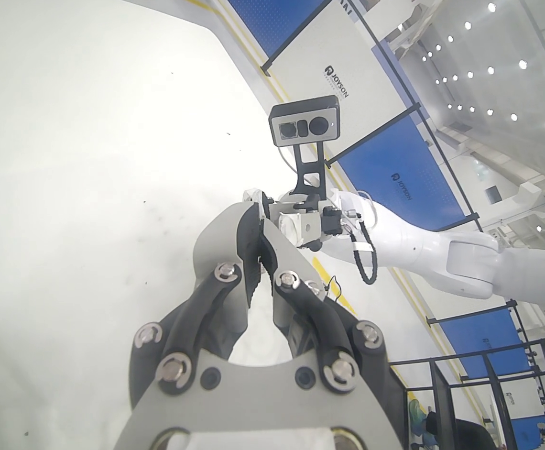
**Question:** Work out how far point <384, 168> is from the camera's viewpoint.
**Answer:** 2.58 m

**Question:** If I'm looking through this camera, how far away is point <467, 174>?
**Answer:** 4.87 m

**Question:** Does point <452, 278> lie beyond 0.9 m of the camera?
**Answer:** No

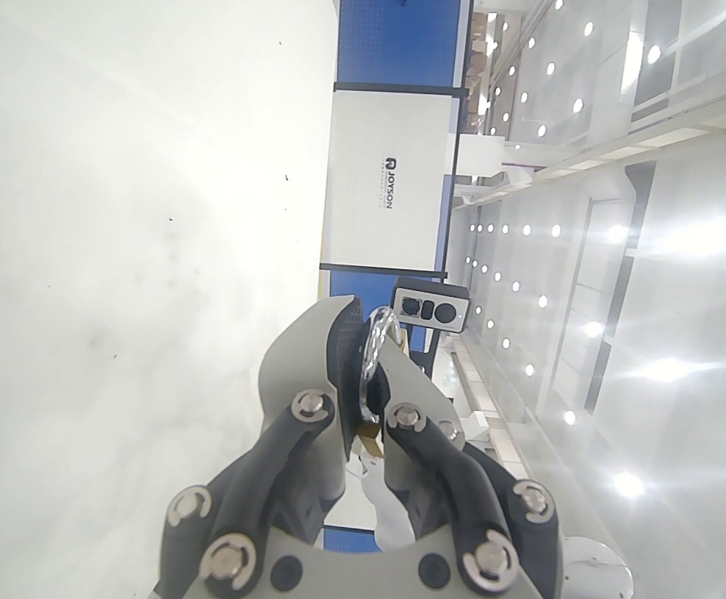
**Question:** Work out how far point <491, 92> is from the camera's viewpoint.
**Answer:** 6.39 m

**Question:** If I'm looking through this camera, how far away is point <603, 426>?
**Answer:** 4.36 m

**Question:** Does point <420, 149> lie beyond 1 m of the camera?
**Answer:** Yes

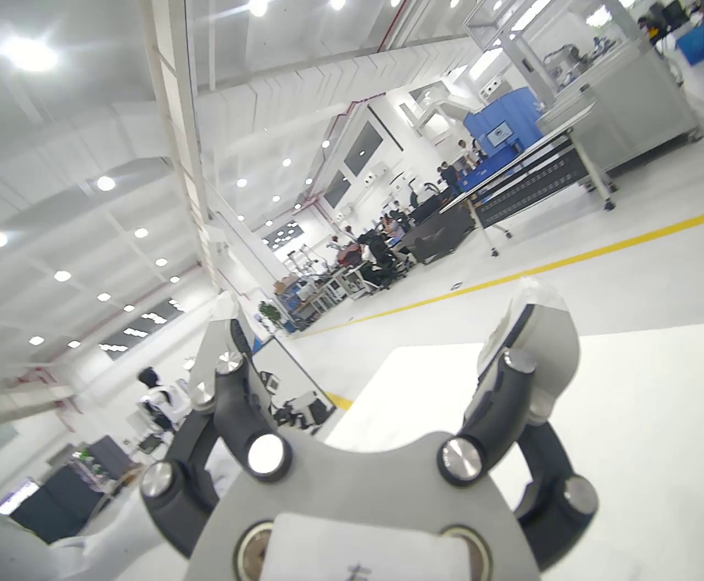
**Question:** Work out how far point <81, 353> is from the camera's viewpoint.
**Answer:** 5.67 m

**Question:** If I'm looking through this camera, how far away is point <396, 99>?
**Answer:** 5.52 m

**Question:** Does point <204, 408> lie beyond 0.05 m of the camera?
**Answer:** Yes

